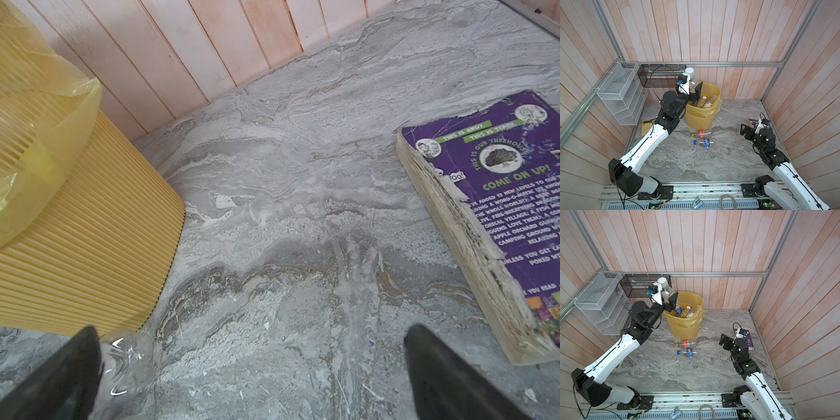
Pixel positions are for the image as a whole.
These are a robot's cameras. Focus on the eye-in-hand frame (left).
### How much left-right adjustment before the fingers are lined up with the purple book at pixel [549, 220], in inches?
8.8 in to the right.

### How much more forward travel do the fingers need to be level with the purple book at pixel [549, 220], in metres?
0.124 m.

